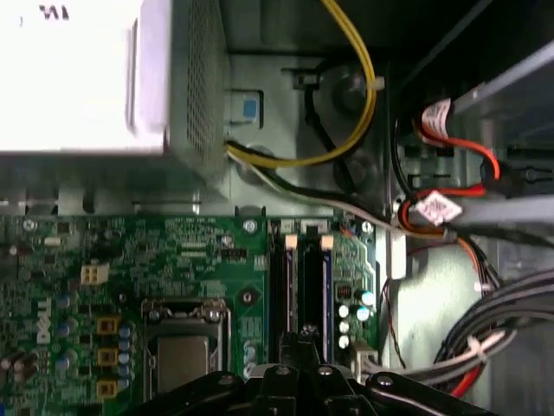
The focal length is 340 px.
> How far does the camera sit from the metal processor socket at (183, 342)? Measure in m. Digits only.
0.202
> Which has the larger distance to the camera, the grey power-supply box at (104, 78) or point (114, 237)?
point (114, 237)
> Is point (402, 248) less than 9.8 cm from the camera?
No.
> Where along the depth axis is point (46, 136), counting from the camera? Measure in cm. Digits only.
7.0
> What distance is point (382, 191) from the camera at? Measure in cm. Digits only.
22.7
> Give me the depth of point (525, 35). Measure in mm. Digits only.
119
